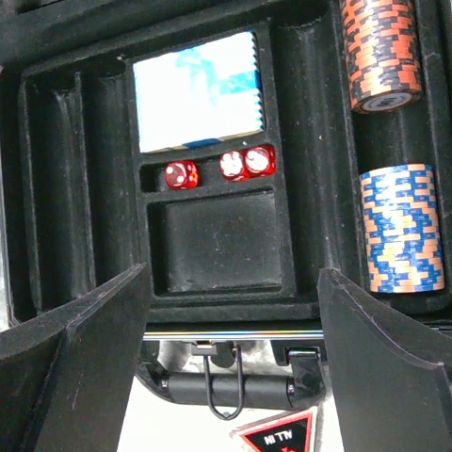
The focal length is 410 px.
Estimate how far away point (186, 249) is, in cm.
29.8
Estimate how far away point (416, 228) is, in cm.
21.2
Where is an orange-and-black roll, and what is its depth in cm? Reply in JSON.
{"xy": [380, 42], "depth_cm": 21.8}
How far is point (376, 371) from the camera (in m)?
0.083
